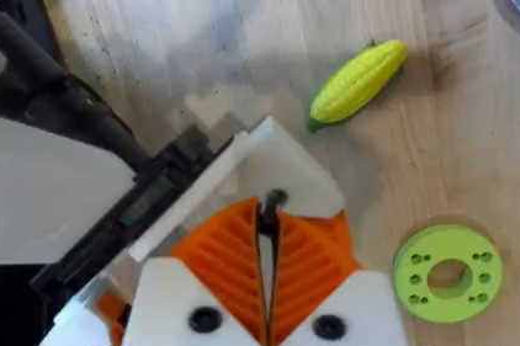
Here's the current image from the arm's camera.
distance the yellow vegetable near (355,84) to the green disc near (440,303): 20.4 centimetres.
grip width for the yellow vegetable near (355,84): 3.3 centimetres.
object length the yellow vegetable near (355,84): 9.1 centimetres.
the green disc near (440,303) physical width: 9.1 centimetres.
